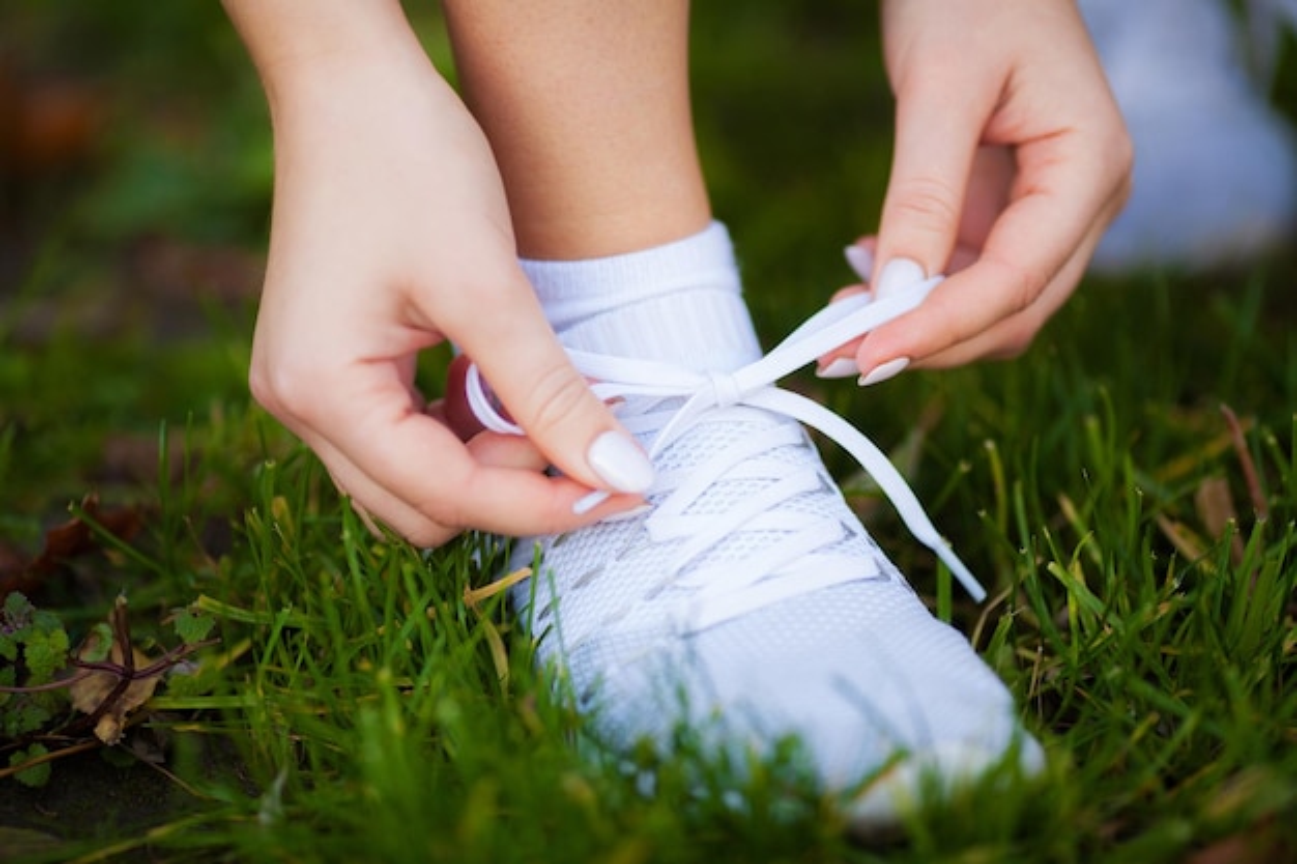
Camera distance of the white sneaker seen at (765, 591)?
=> 651 mm
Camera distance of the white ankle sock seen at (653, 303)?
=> 701 mm
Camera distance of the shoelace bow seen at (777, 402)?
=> 694 mm
